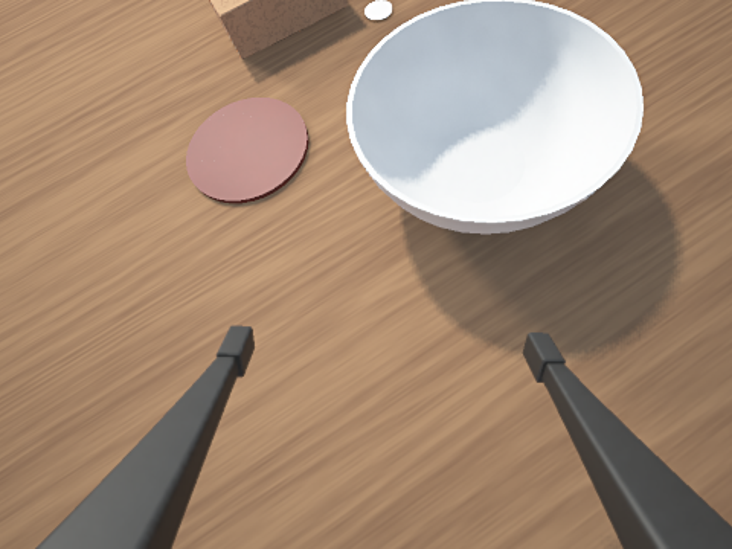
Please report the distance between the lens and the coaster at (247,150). 31.5cm
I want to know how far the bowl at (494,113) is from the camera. 28.7cm
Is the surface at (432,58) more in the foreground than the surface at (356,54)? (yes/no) yes
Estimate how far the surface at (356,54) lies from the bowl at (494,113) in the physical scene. 13.2cm
